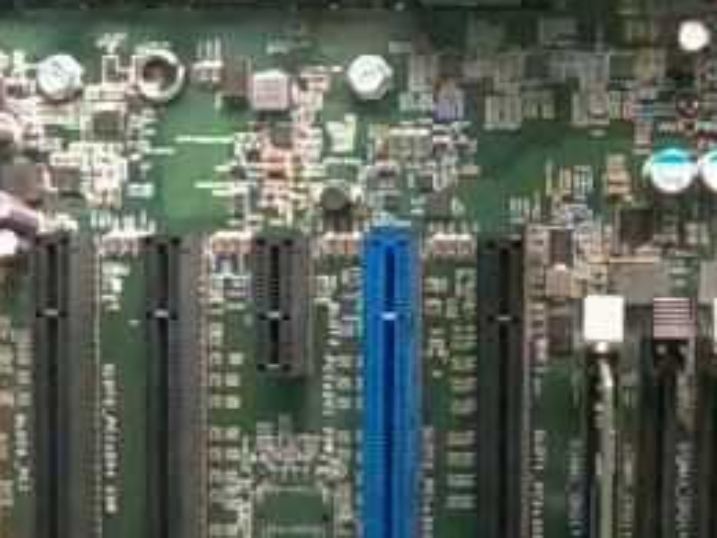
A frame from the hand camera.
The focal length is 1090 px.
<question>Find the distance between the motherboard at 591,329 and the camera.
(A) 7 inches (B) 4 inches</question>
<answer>(A) 7 inches</answer>
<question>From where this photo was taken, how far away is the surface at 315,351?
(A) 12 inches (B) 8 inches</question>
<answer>(B) 8 inches</answer>
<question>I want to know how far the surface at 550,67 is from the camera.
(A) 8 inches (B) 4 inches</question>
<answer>(A) 8 inches</answer>
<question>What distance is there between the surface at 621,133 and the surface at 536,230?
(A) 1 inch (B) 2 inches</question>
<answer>(A) 1 inch</answer>
